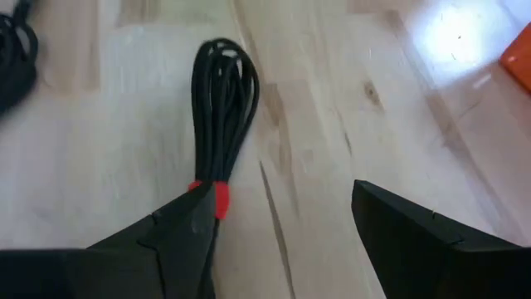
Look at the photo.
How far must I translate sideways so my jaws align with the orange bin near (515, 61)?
16.2 centimetres right
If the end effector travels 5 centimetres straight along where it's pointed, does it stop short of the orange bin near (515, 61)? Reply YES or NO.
YES
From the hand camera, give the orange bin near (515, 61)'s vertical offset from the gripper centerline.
4.7 centimetres up
